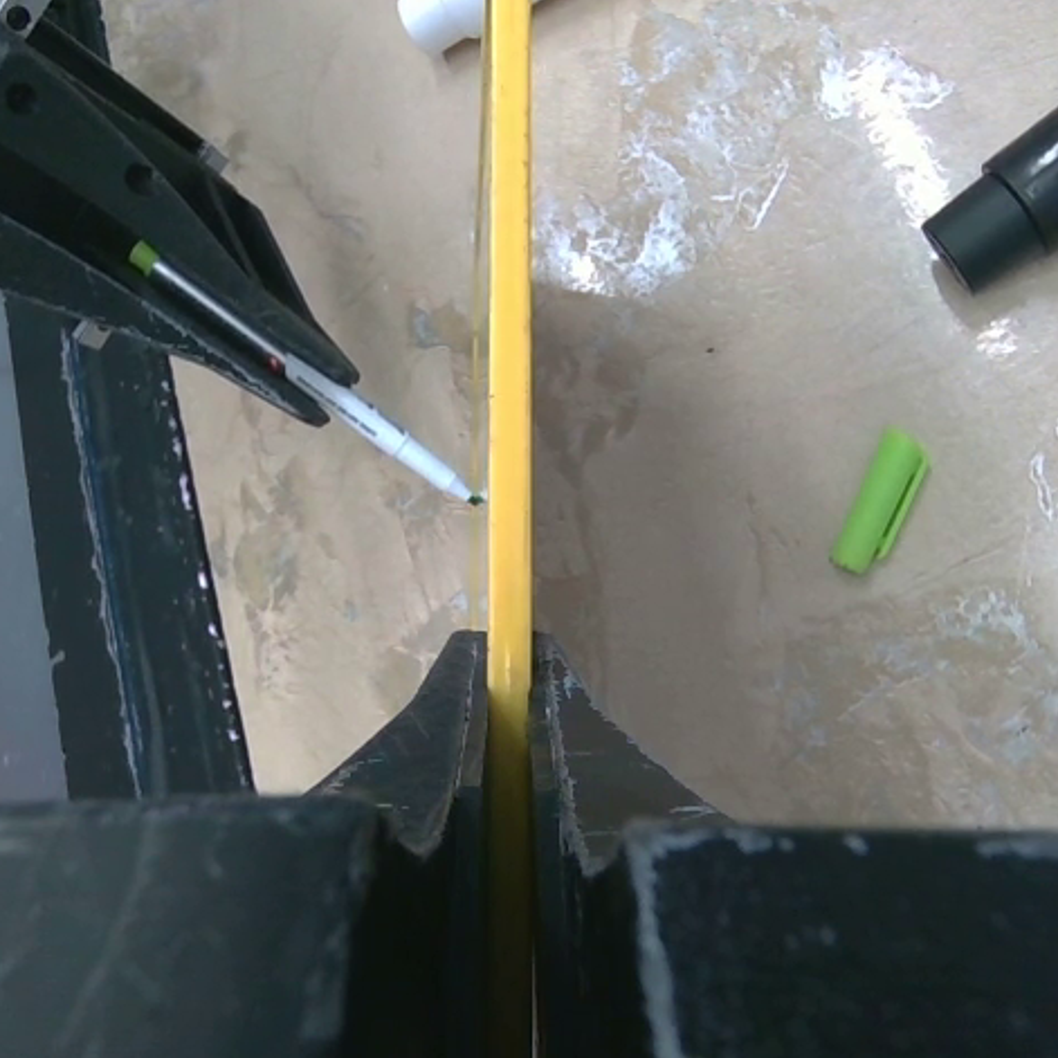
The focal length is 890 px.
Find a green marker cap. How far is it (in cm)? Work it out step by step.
Pixel: (883, 504)
Edge pixels: (854, 571), (911, 438)
Size in the image = √((911 − 854)² + (571 − 438)²) = 145 px
Physical size ≈ 4.0 cm
Distance from the camera = focal length × physical size / size in the image = 890 × 4.0 / 145 = 24.6 cm
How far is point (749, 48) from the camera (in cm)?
29.5
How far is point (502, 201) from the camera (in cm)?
12.0
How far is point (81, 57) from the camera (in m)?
0.241
